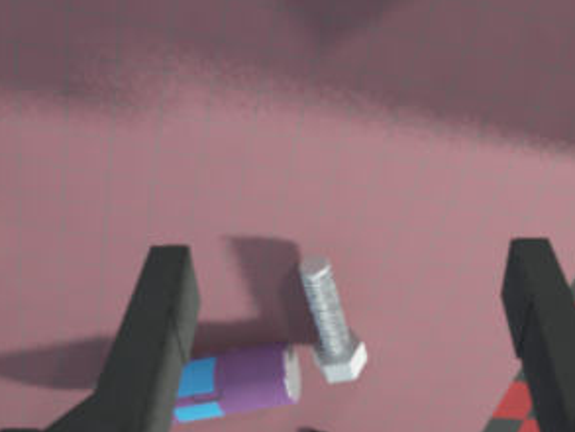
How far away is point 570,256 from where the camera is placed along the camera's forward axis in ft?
0.710

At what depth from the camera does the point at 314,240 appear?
217 millimetres

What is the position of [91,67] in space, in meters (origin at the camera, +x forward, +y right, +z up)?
(0.180, -0.052, 0.040)

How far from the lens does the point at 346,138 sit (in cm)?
19.0

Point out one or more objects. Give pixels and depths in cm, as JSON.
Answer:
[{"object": "battery", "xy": [238, 381], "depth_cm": 23.7}, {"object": "bolt", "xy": [334, 342], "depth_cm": 23.0}]

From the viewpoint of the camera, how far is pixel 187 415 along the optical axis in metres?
0.244

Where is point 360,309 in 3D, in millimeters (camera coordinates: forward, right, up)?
(237, 26, -32)

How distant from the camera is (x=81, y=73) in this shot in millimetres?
181

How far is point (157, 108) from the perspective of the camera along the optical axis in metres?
0.187

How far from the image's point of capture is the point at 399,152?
192 mm

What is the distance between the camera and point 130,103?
0.612 ft
